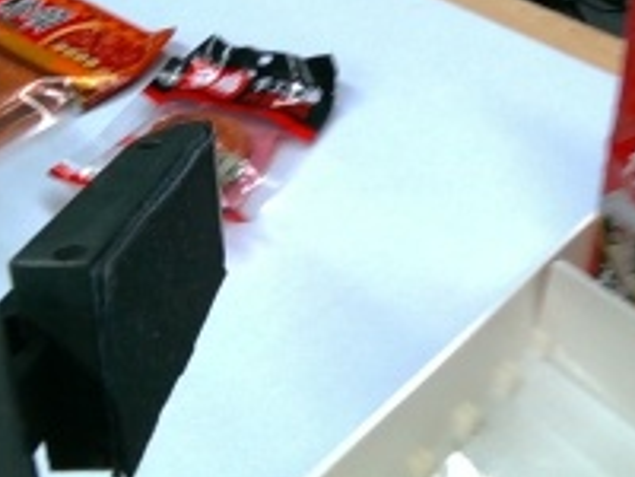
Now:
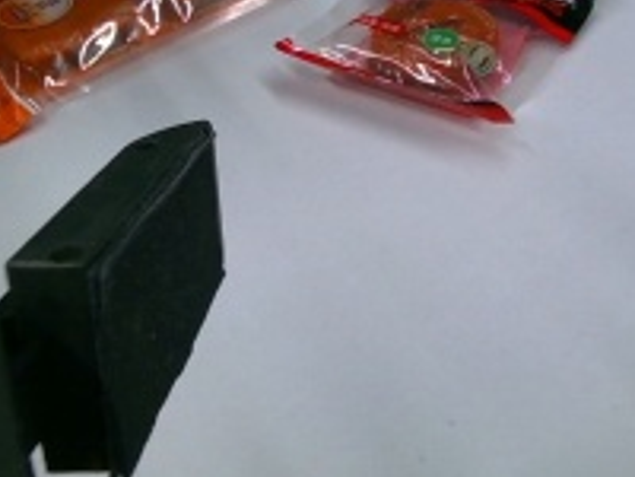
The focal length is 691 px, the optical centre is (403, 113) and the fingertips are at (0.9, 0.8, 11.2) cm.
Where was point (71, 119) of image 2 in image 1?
out of view
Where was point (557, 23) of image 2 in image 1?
[301, 124]
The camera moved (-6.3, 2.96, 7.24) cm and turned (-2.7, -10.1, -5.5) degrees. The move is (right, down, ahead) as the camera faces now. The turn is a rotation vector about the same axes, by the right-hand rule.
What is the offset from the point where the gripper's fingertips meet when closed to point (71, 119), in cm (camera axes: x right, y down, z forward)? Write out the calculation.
Match in image 1: out of view, so can't triangulate
Depth ≈ 31.1 cm
Right of the camera ≈ -15.1 cm
Down from the camera ≈ 0.2 cm
Offset = (right, down, depth) − fingertips = (-15.1, 0.2, 31.1) − (0.9, 0.8, 11.2) = (-16.0, -0.6, 19.9) cm
Between the fingers? no
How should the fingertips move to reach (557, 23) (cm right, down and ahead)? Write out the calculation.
Match in image 1: (301, 124)
Lens distortion: small
Without the rotation = (301, 124) rotated by (2.7, 10.1, 5.5) degrees = (424, 88)
Parallax in x = 424 − 557 = -133 px
Pixels from centre = 424 − 403 = 21 px
Depth = (focal length × move right − pixels from centre × move ahead) / parallax = (691 × (-6.3) − 21 × 7.24) / (-133) = (-4353.3 − 152.04) / (-133) = -4505.34 / (-133) = 33.9 cm
Right of the camera = (x − centre x) × depth / focal length = (557 − 403) × 33.9 / 691 = 7.6 cm
Down from the camera = (y − centre y) × depth / focal length = (23 − 113) × 33.9 / 691 = -4.4 cm
Offset = (right, down, depth) − fingertips = (7.6, -4.4, 33.9) − (0.9, 0.8, 11.2) = (6.7, -5.2, 22.7) cm
Between the fingers? no
